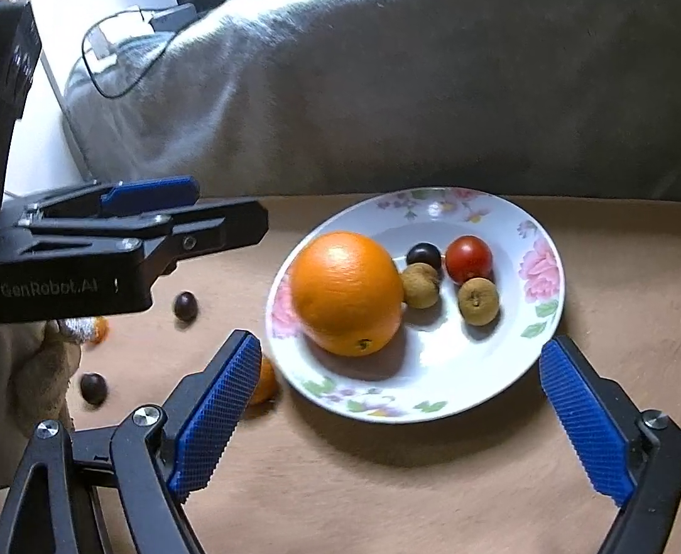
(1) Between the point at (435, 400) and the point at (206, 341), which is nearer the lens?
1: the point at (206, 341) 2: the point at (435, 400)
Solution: 2
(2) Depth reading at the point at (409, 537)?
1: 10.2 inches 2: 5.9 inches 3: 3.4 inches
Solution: 2
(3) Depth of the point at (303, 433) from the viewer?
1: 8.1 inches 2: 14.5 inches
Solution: 1
